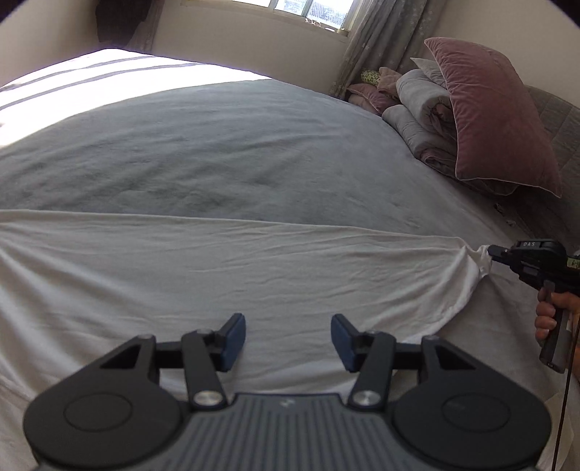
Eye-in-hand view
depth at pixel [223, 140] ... 0.363 m
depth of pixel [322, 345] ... 0.173 m
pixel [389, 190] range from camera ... 0.436 m
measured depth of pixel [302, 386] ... 0.147 m
